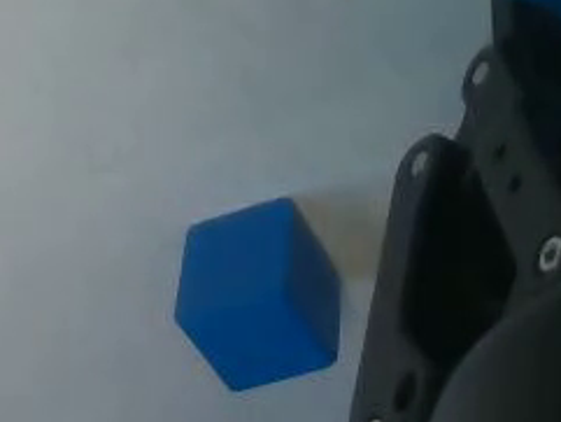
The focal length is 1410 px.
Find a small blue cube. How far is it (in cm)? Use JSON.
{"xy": [259, 280], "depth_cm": 32.4}
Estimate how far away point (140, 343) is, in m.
0.37
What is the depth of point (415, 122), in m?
0.33
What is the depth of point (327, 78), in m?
0.32
